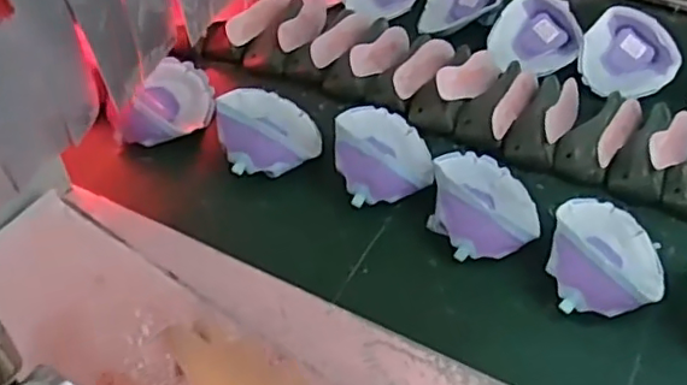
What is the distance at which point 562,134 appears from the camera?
93.1cm

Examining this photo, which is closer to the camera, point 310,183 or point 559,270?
point 559,270

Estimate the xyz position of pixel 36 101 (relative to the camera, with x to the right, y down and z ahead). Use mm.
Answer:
(-340, -102, 775)

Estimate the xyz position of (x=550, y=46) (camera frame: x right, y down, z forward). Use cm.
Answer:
(32.3, -22.8, 106.5)

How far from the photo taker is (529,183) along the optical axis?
893 millimetres

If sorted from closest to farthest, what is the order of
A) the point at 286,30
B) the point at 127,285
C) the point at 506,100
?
1. the point at 127,285
2. the point at 506,100
3. the point at 286,30

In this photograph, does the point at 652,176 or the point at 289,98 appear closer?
the point at 652,176

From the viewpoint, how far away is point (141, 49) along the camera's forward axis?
2.954 feet

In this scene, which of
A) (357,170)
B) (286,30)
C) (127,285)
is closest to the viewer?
(127,285)

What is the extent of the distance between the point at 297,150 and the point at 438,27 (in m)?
0.402

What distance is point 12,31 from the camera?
0.707m

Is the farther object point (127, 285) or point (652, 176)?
point (652, 176)

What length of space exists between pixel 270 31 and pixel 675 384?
2.366 ft

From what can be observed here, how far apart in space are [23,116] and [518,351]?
23.27 inches

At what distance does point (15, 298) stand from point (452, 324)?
45.8 centimetres

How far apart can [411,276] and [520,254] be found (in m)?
0.133

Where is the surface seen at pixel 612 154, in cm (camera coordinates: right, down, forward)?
(35.5, -5.1, 90.4)

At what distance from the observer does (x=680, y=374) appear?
719mm

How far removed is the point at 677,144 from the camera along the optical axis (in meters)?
0.927

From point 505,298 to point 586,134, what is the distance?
0.911ft

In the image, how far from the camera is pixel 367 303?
76.5cm

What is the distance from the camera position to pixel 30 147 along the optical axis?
2.594 ft

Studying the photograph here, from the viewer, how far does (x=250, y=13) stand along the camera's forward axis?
43.09 inches
